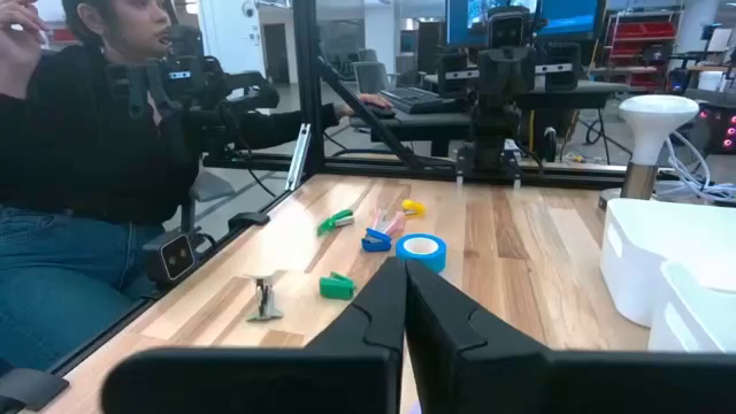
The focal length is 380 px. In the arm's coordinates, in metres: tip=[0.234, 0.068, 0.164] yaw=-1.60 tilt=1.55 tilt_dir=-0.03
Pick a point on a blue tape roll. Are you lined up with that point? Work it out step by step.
Blue tape roll: pixel (422, 247)
Where the gripper would land if lowered vertically: below the picture
Error right in the picture ≈ 0.055 m
Error up in the picture ≈ 0.330 m
Picture right, in the arm's axes = (cos(yaw), sin(yaw)) = (cos(-1.60), sin(-1.60)) = (-0.029, -1.000)
Picture up, in the arm's axes = (-sin(yaw), cos(yaw)) = (1.000, -0.029)
Move = error right * picture right + error up * picture up = 0.055 * (-0.029, -1.000) + 0.330 * (1.000, -0.029) = (0.328, -0.065) m
Target = tip + move = (0.234, 0.068) + (0.328, -0.065) = (0.562, 0.003) m
Distance to move = sqrt(0.328^2 + (-0.065)^2) = 0.334 m
Lined up (within 0.02 m)? 0.334 >= 0.02, so no
